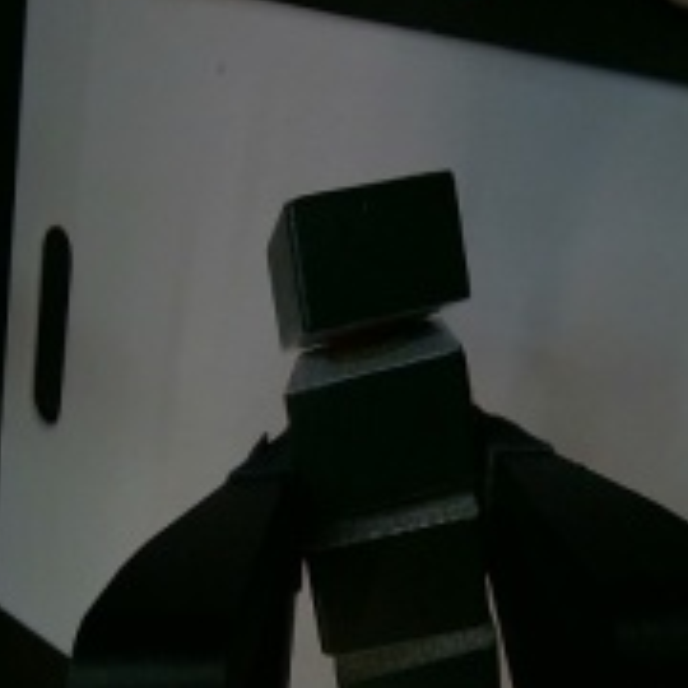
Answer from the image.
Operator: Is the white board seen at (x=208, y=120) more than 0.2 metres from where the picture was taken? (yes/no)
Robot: Yes.
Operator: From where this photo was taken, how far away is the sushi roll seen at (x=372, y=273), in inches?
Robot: About 4.4 inches.
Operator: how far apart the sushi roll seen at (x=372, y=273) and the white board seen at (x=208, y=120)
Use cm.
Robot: About 19.4 centimetres.
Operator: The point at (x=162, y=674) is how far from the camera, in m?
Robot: About 0.069 metres.
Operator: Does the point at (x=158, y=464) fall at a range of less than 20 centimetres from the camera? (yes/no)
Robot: No.
